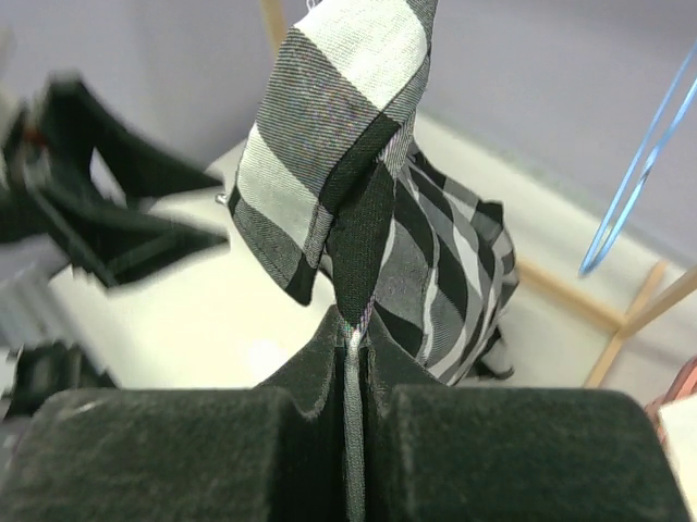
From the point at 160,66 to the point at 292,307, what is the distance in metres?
0.446

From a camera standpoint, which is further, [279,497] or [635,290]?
[635,290]

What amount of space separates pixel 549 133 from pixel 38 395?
806 millimetres

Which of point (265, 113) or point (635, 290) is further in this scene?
point (635, 290)

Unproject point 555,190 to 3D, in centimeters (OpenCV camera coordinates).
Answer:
(34.3, -13.0, 72.9)

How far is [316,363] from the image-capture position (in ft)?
0.300

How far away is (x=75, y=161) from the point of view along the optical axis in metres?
0.266

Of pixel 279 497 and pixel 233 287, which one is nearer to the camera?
pixel 279 497

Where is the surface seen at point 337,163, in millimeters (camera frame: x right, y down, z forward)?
(-5, -30, 126)

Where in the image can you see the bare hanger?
(631, 201)

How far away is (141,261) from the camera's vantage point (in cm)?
28.3

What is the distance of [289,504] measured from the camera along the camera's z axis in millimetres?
40

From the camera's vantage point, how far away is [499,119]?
761mm

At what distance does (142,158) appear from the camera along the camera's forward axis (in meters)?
0.308

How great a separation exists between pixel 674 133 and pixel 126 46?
78.5 cm

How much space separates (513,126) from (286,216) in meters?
0.708

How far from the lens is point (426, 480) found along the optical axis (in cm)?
3.0

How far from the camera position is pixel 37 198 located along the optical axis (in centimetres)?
23.1
